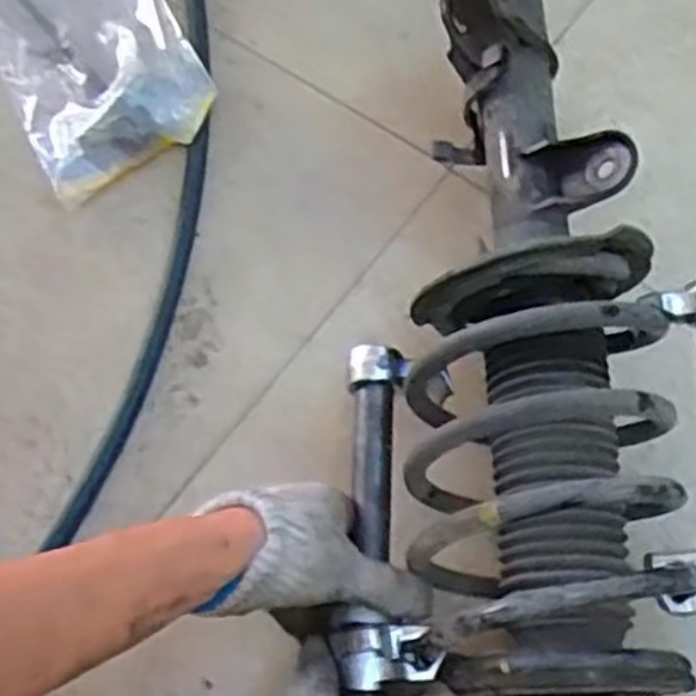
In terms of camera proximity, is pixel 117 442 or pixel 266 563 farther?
pixel 117 442

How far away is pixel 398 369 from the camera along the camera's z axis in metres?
0.599

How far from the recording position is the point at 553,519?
1.738ft

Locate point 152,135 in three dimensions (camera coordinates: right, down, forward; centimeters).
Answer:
(-15.1, -16.2, 74.9)

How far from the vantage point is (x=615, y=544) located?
538mm

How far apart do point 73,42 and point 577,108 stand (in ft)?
1.330

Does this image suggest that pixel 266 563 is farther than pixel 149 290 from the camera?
No

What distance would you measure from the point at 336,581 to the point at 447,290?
0.187m

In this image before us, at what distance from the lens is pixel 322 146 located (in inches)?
31.07

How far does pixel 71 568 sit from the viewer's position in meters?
0.425

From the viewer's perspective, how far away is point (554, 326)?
52.4cm

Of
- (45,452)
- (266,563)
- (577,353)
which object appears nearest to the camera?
(266,563)

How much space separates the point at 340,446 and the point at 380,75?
1.085ft

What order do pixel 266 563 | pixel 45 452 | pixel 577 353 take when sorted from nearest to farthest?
1. pixel 266 563
2. pixel 577 353
3. pixel 45 452

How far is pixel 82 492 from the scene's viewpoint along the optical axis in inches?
25.51

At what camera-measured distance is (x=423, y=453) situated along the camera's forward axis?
1.731 ft

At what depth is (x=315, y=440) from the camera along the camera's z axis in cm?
65.7

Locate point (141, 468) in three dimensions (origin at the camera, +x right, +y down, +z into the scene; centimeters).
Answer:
(-14.4, 8.5, 65.3)

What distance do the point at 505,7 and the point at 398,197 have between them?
0.539ft

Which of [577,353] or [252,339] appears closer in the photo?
[577,353]

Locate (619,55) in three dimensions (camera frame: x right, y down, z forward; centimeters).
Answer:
(22.3, -23.8, 80.3)

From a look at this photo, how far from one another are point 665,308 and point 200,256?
34.4 centimetres

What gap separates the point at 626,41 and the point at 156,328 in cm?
45.4
